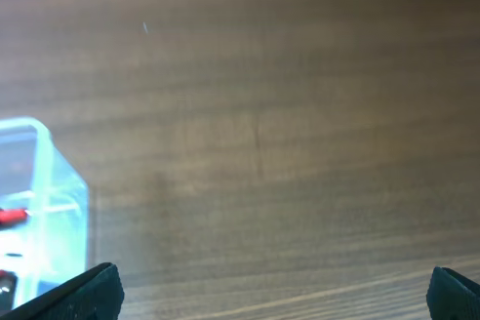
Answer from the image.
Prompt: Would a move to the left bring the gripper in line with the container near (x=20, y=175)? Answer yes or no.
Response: Yes.

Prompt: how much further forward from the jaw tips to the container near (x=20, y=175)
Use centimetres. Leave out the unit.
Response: 22.8

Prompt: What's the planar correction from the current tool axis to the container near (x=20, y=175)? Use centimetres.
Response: left by 27.5, down by 7.9

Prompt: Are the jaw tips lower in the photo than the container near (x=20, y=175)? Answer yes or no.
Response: Yes.

